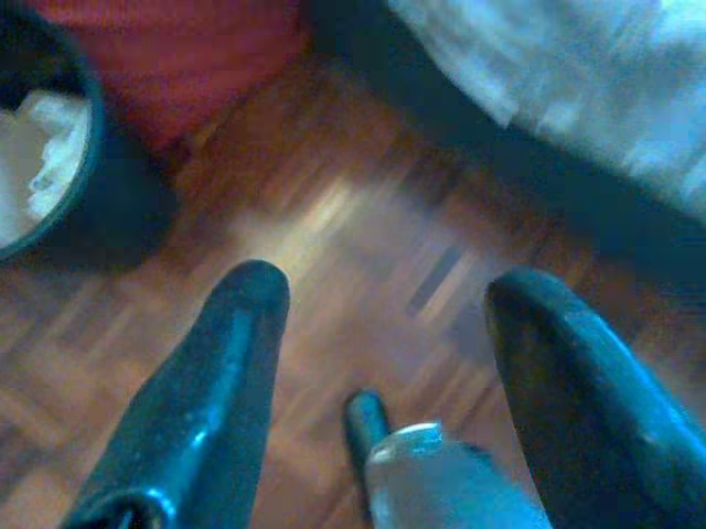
A string stretched from the surface at (x=432, y=374) to the surface at (x=414, y=181) would measure 29.9 cm.
The distance between the camera and the surface at (x=399, y=284) comes out to 68.0 cm.
The surface at (x=189, y=290) has a depth from the camera of 64.0 cm.
The actual distance between the surface at (x=24, y=316) and the surface at (x=39, y=481) is close to 21.8 cm.
Seen from the camera, the surface at (x=432, y=374) lies at a depth of 66.9 cm.
